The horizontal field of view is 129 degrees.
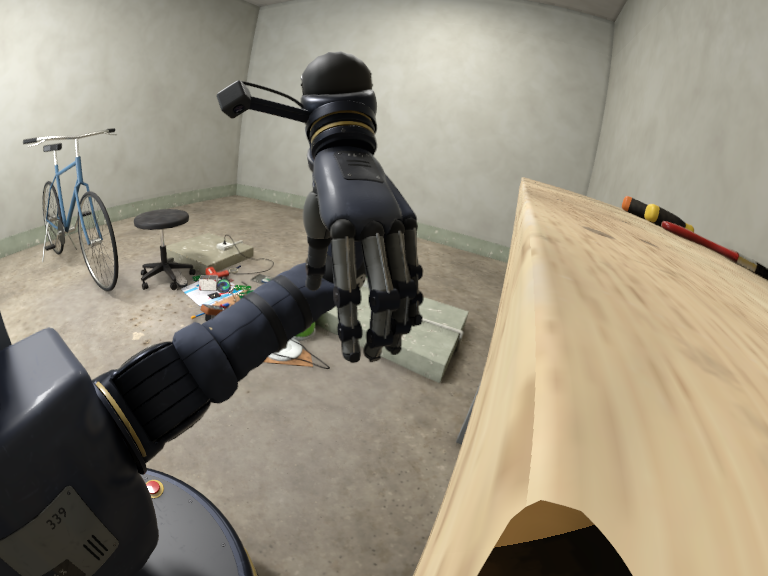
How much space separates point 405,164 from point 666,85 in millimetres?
2573

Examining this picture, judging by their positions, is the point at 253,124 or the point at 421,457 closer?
the point at 421,457

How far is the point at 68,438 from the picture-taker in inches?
7.65

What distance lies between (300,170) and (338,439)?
3.46m

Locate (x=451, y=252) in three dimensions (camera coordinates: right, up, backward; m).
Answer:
(0.653, 0.343, -3.245)

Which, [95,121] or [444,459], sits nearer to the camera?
[444,459]

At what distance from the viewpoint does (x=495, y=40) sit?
2540 mm

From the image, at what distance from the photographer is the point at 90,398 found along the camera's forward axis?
0.23m

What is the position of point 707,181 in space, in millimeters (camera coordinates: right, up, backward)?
(1089, 358, -738)

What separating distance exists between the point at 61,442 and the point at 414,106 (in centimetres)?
354.8

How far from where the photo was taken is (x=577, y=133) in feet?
8.44

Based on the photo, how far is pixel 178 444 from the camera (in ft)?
2.89

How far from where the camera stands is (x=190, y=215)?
316.6cm

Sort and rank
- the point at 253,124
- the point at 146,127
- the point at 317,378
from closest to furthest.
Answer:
the point at 317,378, the point at 146,127, the point at 253,124

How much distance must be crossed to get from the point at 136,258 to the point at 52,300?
30.31 inches

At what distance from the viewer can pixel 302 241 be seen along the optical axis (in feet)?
9.38

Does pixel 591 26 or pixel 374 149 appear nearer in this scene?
pixel 374 149

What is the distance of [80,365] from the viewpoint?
235 mm

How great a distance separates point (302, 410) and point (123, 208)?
3162 mm

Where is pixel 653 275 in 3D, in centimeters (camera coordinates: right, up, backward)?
(6.7, 0.3, -6.7)

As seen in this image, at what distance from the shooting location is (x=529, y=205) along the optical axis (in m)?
0.14

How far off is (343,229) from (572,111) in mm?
3301

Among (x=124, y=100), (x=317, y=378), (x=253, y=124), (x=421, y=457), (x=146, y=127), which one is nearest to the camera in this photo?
(x=421, y=457)
